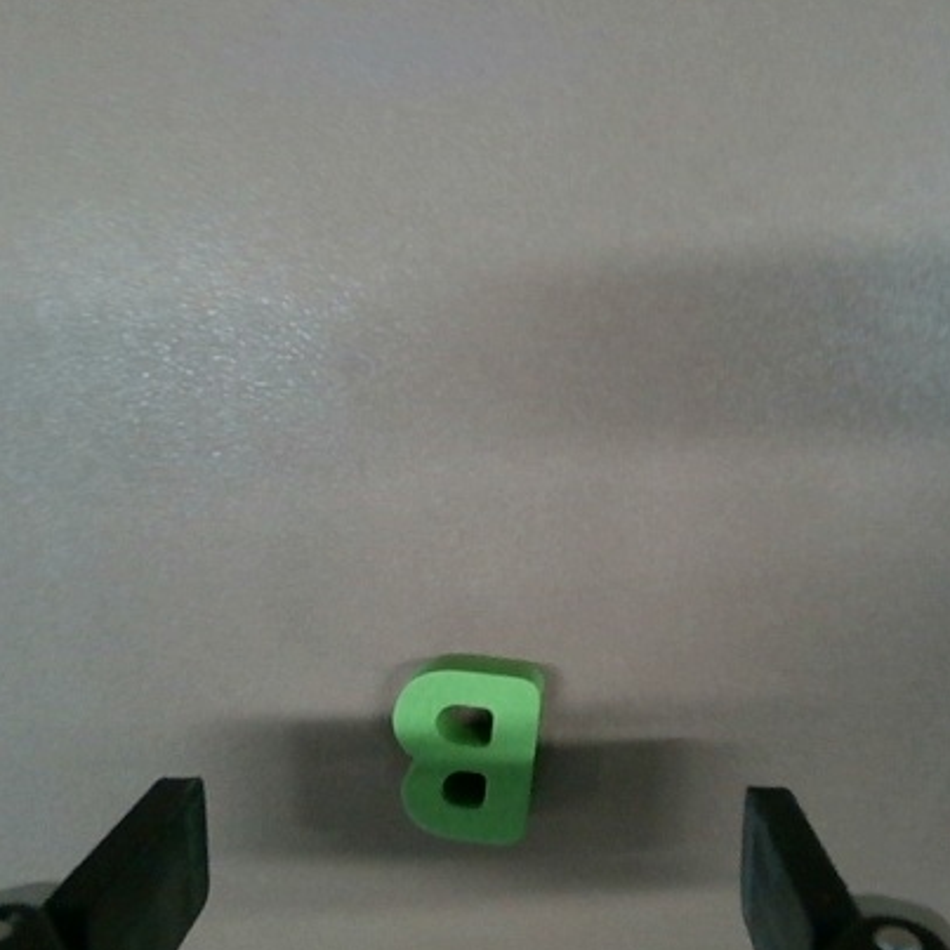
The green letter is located 21 mm from the end effector's fingertips.
